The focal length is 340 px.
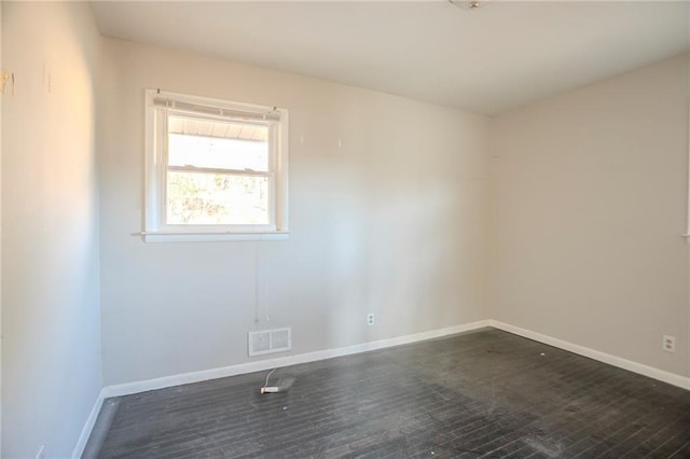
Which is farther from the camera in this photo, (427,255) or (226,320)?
(427,255)

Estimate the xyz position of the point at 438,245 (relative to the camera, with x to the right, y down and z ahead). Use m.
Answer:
(1.06, 0.18, 3.91)

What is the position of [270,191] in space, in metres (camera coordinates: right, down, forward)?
(-0.66, -0.34, 3.03)

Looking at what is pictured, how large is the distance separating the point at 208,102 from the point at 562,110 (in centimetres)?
338

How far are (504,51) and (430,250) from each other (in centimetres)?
203

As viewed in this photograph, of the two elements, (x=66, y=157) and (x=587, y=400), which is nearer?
(x=66, y=157)

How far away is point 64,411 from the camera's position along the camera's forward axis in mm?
1661

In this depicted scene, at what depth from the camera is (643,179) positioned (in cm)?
292

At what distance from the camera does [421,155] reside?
12.4ft

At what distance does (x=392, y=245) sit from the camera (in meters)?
3.61

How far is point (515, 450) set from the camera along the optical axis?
1922 mm

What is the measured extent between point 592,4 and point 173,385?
3.83 metres

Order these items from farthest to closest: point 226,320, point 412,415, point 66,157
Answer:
point 226,320 > point 412,415 > point 66,157

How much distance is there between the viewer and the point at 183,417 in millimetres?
2225

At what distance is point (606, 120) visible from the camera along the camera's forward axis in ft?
10.3

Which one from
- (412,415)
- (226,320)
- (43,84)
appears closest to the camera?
(43,84)

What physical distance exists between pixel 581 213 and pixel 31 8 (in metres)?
4.11

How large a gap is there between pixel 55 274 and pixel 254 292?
149 cm

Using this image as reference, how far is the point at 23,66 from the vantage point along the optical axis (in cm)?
123

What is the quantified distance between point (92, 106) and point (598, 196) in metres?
4.16

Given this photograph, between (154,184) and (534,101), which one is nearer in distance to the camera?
(154,184)

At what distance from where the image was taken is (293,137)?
3.06 meters

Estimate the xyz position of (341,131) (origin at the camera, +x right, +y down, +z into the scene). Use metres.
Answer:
(-0.04, -0.94, 3.29)
